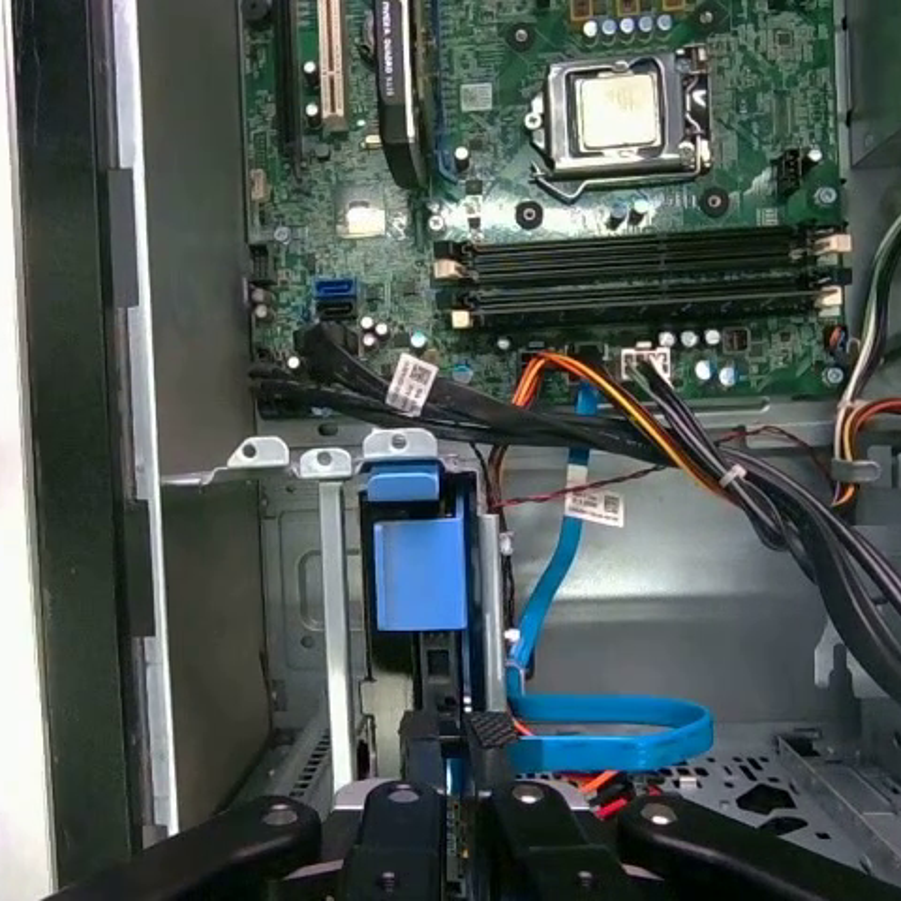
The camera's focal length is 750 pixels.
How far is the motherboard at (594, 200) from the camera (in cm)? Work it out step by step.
Physical size ~ 24.5 cm
Opposite edges: (248, 200), (841, 200)
Apparent size = 841 - 248 = 593 px
Distance = focal length * physical size / apparent size = 750 * 24.5 / 593 = 31.0 cm
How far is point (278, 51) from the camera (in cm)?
30.9
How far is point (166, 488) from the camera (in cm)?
17.8
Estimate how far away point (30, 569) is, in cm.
35.6
